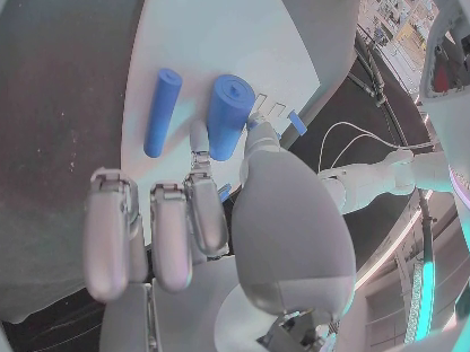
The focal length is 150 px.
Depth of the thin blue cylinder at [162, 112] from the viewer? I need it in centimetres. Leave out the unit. 7.9
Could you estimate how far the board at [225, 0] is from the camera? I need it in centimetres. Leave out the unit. 6.7
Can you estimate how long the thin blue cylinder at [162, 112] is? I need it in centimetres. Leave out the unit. 4.9
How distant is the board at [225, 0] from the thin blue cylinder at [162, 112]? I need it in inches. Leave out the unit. 2.5
